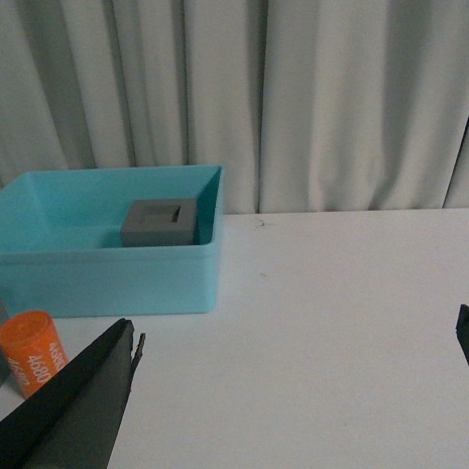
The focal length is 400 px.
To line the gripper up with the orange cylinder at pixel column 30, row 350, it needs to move 197 mm to the left.
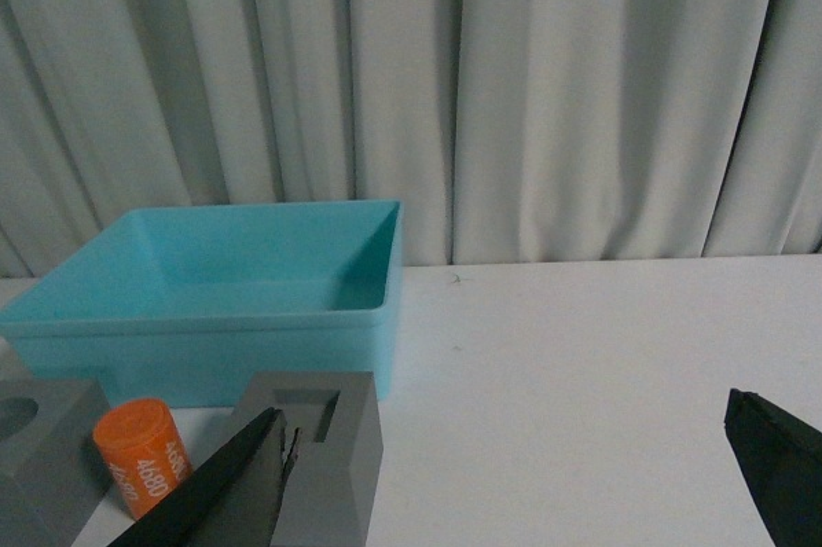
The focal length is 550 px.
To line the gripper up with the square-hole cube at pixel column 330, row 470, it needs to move 74 mm to the left.
